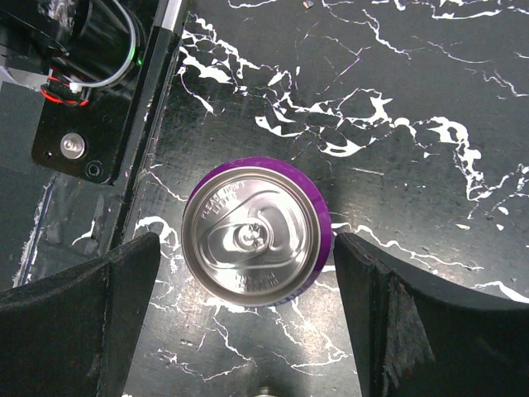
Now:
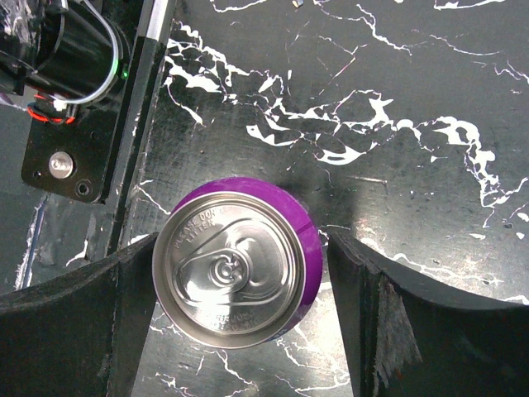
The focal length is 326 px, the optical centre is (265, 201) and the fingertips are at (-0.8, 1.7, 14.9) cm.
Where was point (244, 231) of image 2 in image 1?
[266, 201]
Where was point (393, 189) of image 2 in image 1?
[389, 181]
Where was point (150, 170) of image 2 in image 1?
[161, 155]
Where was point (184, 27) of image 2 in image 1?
[199, 20]
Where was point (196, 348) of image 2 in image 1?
[198, 326]
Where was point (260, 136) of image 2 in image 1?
[268, 127]
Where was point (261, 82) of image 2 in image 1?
[271, 76]
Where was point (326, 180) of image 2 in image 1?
[328, 171]
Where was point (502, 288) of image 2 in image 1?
[483, 274]
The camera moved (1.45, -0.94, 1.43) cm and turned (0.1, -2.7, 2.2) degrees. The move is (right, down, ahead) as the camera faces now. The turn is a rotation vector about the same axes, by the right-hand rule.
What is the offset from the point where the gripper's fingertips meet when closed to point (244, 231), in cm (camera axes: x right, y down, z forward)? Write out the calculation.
In image 1: (266, 201)
Lens distortion: small
Without the rotation = (266, 201) rotated by (-0.1, 2.7, -2.2) degrees = (281, 201)
Parallax in x = 281 − 244 = 37 px
Pixels from centre = 281 − 265 = 16 px
Depth = (focal length × move right − pixels from centre × move ahead) / parallax = (326 × 1.45 − 16 × 1.43) / 37 = (472.7 − 22.88) / 37 = 449.82 / 37 = 12.2 cm
Right of the camera = (x − centre x) × depth / focal length = (244 − 265) × 12.2 / 326 = -0.8 cm
Down from the camera = (y − centre y) × depth / focal length = (231 − 201) × 12.2 / 326 = 1.1 cm
From the fingertips = (right, down, depth) − fingertips = (-0.8, 1.1, 12.2) − (-0.8, 1.7, 14.9) = (0.0, -0.6, -2.7) cm
Would closing now pinch that exact spot? no
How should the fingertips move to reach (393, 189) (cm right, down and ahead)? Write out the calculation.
In image 1: (389, 181)
Lens distortion: small
Without the rotation = (389, 181) rotated by (-0.1, 2.7, -2.2) degrees = (406, 176)
Parallax in x = 406 − 393 = 13 px
Pixels from centre = 406 − 265 = 141 px
Depth = (focal length × move right − pixels from centre × move ahead) / parallax = (326 × 1.45 − 141 × 1.43) / 13 = (472.7 − 201.63) / 13 = 271.07 / 13 = 20.9 cm
Right of the camera = (x − centre x) × depth / focal length = (393 − 265) × 20.9 / 326 = 8.2 cm
Down from the camera = (y − centre y) × depth / focal length = (189 − 201) × 20.9 / 326 = -0.8 cm
From the fingertips = (right, down, depth) − fingertips = (8.2, -0.8, 20.9) − (-0.8, 1.7, 14.9) = (9.0, -2.5, 6.0) cm
Would closing now pinch that exact spot? no
